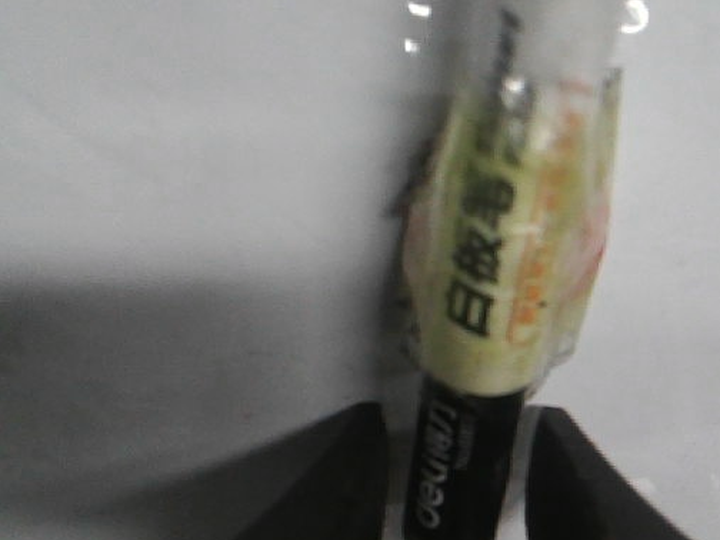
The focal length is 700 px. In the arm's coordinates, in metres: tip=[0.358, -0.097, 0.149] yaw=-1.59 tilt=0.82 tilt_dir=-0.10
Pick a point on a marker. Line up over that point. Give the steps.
Marker: at (507, 217)
Going straight down, the gripper lands at: (454, 457)
Offset right in the picture: about 0.000 m
Offset up in the picture: about 0.015 m
Picture right, in the arm's axes = (cos(yaw), sin(yaw)) = (cos(-1.59), sin(-1.59)) = (-0.019, -1.000)
Picture up, in the arm's axes = (-sin(yaw), cos(yaw)) = (1.000, -0.019)
Move = offset right * picture right + offset up * picture up = 0.000 * (-0.019, -1.000) + 0.015 * (1.000, -0.019) = (0.015, 0.000) m
New position = tip + move = (0.358, -0.097) + (0.015, 0.000) = (0.373, -0.097) m
Distance to move = sqrt(0.015^2 + 0.000^2) = 0.015 m
Lined up to begin with (within 0.02 m)? 0.015 < 0.02, so yes
